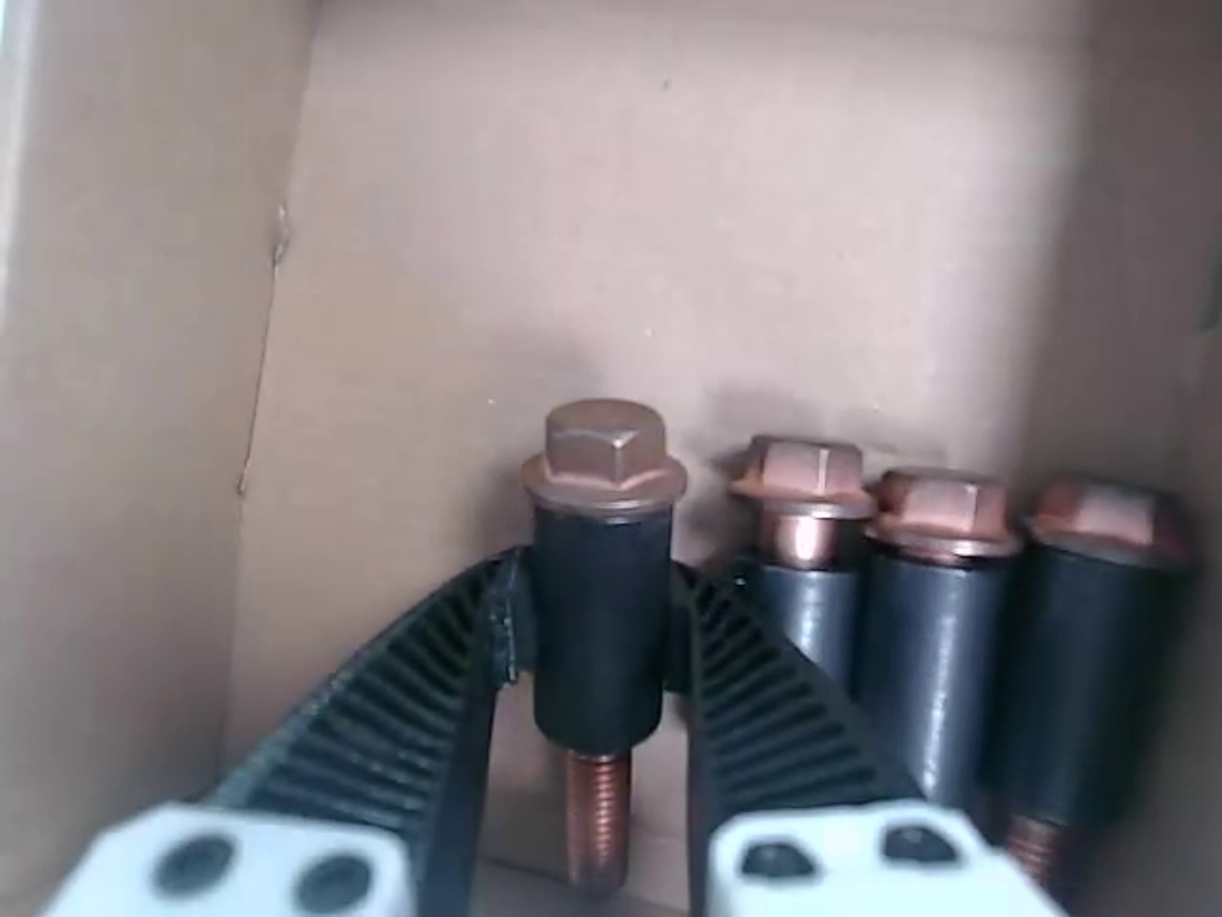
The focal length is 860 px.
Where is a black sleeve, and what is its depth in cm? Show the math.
Pixel: (598, 660)
Edges: (535, 632), (667, 632)
Size in pixels = 667 − 535 = 132 px
Physical size ≈ 1.9 cm
Depth = focal length × physical size ÷ size in pixels = 860 × 1.9 ÷ 132 = 12.4 cm
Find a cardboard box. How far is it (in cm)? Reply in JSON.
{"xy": [155, 383], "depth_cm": 13.1}
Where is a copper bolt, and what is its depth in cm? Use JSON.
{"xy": [602, 453], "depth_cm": 11.3}
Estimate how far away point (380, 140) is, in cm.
14.7
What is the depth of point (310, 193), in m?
0.151
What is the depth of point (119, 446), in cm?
12.6
